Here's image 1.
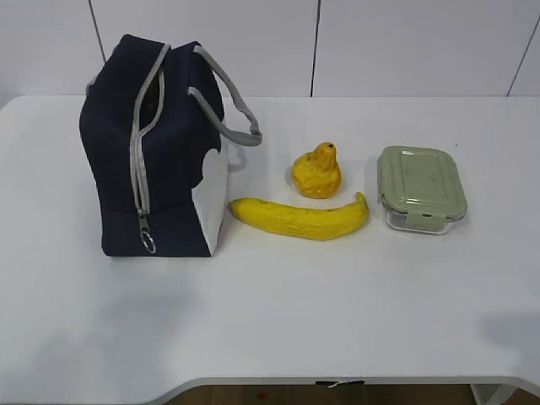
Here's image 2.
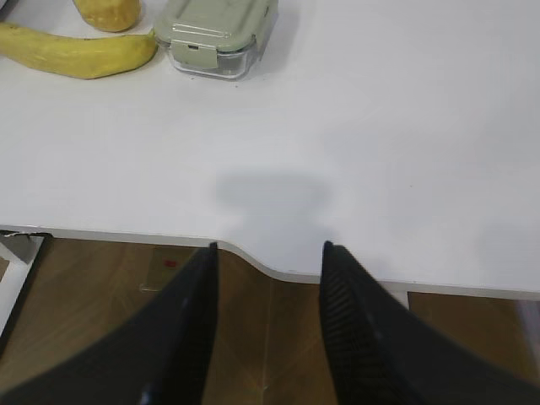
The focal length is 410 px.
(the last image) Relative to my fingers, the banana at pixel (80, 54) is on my left.
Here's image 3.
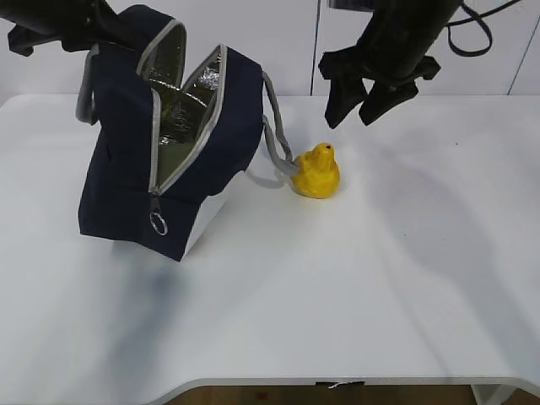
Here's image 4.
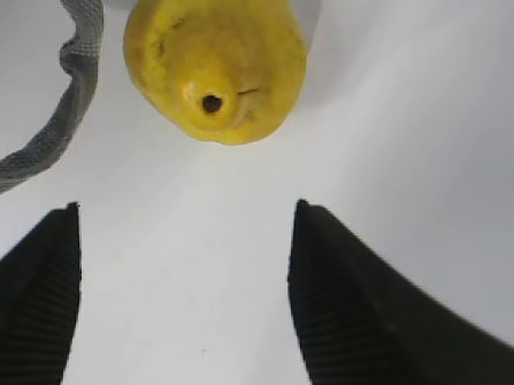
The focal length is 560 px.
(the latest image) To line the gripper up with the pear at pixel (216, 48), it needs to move 0.013m right.
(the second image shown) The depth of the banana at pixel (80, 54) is 0.420m.
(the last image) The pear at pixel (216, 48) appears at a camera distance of 0.183m.
